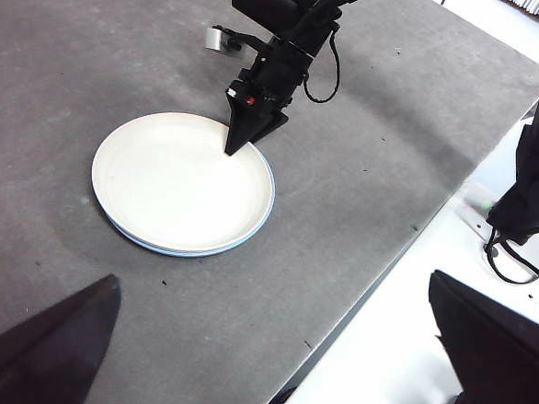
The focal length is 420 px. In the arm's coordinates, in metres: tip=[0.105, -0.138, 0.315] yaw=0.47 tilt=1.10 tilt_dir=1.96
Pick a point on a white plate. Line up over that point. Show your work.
White plate: at (178, 178)
Going straight down, the gripper lands: below the image
Error right in the image ≈ -0.075 m
Error up in the image ≈ 0.284 m
Image right, in the arm's axes = (cos(yaw), sin(yaw)) = (cos(0.47), sin(0.47)) = (0.892, 0.453)
Image up, in the arm's axes = (-sin(yaw), cos(yaw)) = (-0.453, 0.892)
Move = error right × image right + error up × image up = -0.075 × (0.892, 0.453) + 0.284 × (-0.453, 0.892) = (-0.196, 0.219) m
Goal = tip + move = (0.105, -0.138) + (-0.196, 0.219) = (-0.091, 0.081) m
Distance to move = √((-0.196)² + 0.219²) = 0.294 m
Lined up already (within 0.02 m)? 0.294 ≥ 0.02, so no
